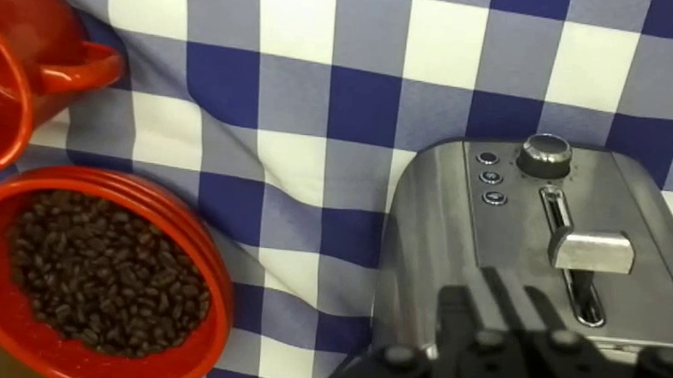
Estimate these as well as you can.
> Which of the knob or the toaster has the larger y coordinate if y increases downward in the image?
the toaster
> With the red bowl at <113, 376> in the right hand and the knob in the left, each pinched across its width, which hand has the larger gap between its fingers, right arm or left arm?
right arm
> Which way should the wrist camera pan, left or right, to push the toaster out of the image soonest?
left
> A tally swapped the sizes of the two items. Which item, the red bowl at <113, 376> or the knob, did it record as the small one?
the red bowl
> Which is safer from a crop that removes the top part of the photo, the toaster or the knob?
the toaster
